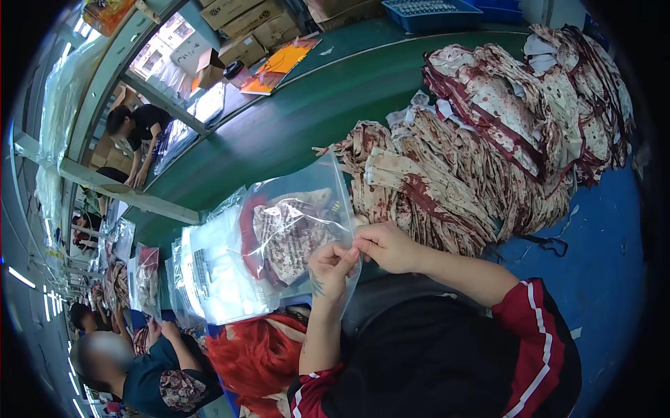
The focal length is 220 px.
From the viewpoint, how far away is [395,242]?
12.13 inches

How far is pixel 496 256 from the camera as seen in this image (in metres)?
0.928

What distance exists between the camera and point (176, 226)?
2.438ft

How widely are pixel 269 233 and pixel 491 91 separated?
0.564 m

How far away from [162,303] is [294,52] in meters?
1.288

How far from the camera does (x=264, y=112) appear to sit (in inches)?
28.37

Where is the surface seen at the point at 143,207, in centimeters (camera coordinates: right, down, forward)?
(-55.5, -1.9, 46.1)

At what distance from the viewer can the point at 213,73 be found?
1495mm

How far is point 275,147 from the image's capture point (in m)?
0.661

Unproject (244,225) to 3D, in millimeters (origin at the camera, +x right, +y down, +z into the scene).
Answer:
(-208, 28, 498)

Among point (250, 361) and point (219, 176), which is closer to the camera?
point (250, 361)

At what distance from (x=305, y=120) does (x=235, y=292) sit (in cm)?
57.3

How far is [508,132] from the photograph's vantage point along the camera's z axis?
0.286m

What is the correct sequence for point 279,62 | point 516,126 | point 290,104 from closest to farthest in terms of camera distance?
point 516,126
point 290,104
point 279,62

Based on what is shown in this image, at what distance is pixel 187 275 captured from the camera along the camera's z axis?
62.8 centimetres

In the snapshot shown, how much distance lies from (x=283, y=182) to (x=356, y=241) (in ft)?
0.799

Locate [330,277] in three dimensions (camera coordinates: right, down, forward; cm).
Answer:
(0.2, 9.6, 31.8)

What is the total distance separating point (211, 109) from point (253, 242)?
803 millimetres

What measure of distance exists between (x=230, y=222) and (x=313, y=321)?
0.386 metres

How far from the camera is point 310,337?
35.8 centimetres

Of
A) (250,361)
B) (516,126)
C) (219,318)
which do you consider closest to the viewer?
(516,126)

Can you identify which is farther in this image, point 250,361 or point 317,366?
point 250,361

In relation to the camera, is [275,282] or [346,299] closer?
[346,299]
